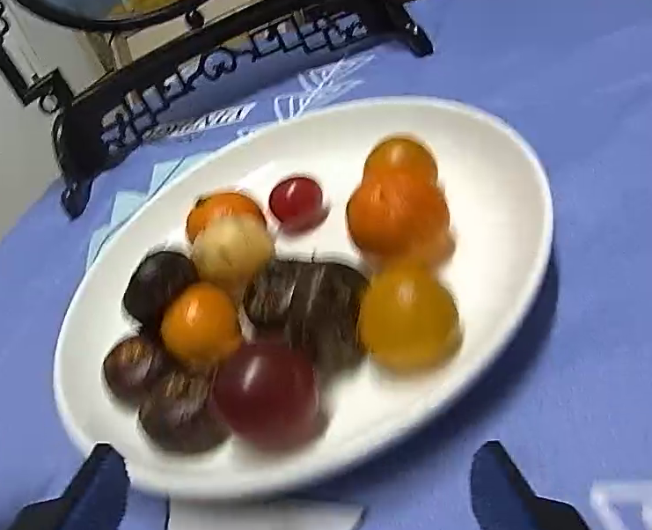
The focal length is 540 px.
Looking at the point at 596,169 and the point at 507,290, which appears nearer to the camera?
the point at 507,290

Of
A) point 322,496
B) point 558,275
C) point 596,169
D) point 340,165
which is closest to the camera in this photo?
point 322,496

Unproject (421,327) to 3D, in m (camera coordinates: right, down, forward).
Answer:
(0.034, 0.021, 0.187)

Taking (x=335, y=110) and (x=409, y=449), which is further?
(x=335, y=110)

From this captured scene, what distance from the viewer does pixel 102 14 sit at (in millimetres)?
471

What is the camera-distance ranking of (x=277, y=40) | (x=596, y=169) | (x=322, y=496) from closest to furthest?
(x=322, y=496) < (x=596, y=169) < (x=277, y=40)

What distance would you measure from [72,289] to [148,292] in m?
0.180

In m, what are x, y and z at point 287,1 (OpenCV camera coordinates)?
(-0.036, -0.265, 0.498)

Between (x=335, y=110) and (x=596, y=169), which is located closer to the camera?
(x=596, y=169)

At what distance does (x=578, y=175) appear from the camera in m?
0.262

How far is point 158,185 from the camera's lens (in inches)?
18.22

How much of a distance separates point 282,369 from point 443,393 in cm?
5.6

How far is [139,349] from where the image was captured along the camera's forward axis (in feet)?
0.791

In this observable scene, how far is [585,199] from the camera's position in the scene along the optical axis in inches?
9.76

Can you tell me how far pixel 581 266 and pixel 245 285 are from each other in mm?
154

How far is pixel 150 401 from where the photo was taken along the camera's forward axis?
0.211 meters

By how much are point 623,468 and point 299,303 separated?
131mm

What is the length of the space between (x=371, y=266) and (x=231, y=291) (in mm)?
67

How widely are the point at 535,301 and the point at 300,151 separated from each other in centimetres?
19.0

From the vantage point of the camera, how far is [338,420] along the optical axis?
7.81 inches

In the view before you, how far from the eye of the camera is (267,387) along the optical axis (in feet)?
0.589

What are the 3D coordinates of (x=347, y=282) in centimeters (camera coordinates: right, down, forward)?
(0.8, 0.6, 20.4)

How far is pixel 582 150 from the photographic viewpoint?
27.7cm
